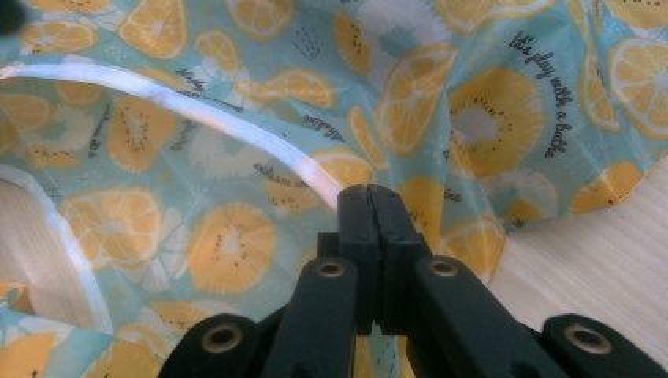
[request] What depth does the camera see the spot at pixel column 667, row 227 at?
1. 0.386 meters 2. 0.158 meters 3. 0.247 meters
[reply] 2. 0.158 meters
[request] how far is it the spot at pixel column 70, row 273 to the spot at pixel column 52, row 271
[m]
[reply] 0.011 meters
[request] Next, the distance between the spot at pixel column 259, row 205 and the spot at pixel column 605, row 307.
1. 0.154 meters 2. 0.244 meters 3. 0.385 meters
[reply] 1. 0.154 meters
